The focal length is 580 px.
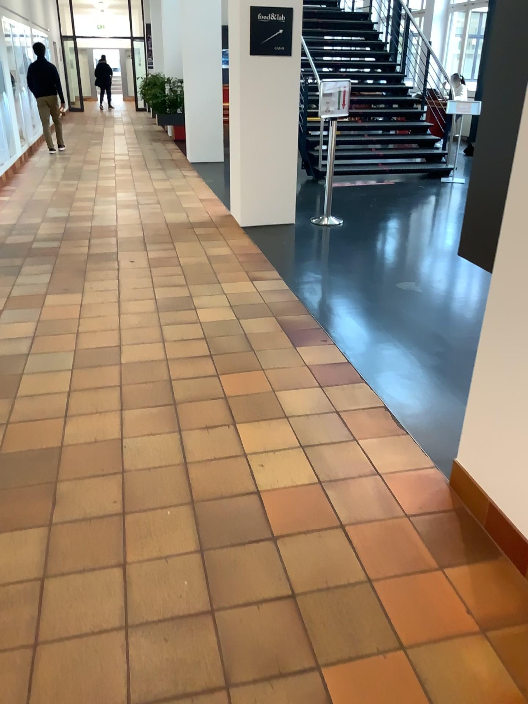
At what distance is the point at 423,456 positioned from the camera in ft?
8.12

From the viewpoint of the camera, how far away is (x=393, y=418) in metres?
2.76

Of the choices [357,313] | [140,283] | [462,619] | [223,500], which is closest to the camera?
[462,619]

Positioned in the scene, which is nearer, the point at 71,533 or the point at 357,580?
the point at 357,580

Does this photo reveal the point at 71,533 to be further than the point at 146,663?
Yes

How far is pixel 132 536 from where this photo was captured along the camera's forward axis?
6.63ft

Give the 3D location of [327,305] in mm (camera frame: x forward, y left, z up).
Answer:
(4031, -444, 269)

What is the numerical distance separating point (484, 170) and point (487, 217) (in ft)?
0.50

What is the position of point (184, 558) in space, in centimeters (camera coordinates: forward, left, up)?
(193, 26, -71)

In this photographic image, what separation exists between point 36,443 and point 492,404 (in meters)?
1.86

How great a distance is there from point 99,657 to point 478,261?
1.68 meters

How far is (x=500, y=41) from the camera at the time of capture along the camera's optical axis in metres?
1.75

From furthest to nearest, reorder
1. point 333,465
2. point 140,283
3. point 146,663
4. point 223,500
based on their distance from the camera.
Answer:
point 140,283
point 333,465
point 223,500
point 146,663

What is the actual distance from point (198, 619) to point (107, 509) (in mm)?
609

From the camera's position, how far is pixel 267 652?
1623 mm

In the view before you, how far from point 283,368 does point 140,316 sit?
45.4 inches

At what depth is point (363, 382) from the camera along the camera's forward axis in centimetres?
307

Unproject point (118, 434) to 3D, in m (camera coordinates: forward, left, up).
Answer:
(2.59, 0.64, -0.40)

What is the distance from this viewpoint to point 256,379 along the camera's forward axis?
3057mm

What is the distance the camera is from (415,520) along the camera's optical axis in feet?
6.90

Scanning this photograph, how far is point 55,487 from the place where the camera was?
2.26 meters

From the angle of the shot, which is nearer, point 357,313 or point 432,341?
point 432,341

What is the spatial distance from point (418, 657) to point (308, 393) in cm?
148
